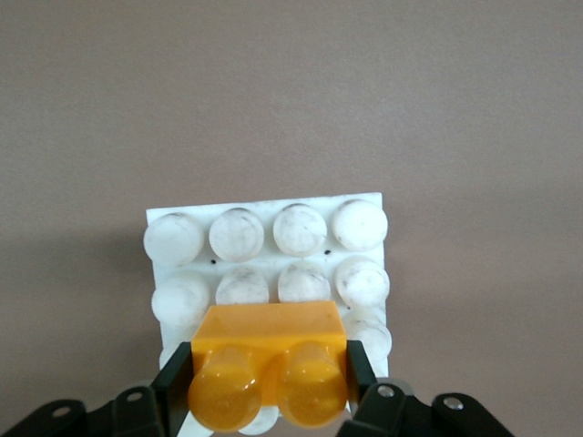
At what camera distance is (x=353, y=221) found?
17.5 cm

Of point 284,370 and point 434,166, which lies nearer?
point 284,370

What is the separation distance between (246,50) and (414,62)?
0.092 m

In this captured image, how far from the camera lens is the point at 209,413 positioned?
12.2 cm

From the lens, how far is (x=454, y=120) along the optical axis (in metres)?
0.200

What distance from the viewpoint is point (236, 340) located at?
0.138 meters

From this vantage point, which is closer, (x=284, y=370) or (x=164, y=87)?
(x=284, y=370)

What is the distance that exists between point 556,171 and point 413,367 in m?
0.145

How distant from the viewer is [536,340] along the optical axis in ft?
0.720

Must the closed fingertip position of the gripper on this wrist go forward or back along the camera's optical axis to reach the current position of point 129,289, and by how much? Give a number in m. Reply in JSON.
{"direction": "forward", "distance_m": 0.031}

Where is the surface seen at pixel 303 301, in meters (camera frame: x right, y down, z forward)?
(0.005, 0.039, 0.173)

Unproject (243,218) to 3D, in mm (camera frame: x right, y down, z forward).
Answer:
(-25, -2, 176)

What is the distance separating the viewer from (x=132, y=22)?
0.180 m

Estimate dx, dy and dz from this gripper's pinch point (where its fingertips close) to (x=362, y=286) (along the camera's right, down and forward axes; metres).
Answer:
(0.044, -0.031, 0.011)

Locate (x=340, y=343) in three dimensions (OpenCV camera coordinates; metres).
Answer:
(0.018, 0.048, 0.139)

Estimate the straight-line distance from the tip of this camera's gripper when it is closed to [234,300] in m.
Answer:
0.031

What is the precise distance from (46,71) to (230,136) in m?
0.098

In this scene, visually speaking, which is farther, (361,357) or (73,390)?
(73,390)

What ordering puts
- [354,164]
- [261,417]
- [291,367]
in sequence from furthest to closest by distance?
1. [354,164]
2. [261,417]
3. [291,367]

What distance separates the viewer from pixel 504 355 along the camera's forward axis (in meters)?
0.219

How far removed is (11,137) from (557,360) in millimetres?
343

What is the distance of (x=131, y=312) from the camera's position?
0.647 feet

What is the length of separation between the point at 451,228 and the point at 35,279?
236mm

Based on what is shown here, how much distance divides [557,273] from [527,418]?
96 mm

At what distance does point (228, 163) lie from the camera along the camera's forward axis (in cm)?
19.2

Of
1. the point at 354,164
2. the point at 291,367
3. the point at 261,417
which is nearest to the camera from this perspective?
the point at 291,367

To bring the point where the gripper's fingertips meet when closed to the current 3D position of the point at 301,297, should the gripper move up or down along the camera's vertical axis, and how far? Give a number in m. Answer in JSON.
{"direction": "up", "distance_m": 0.026}
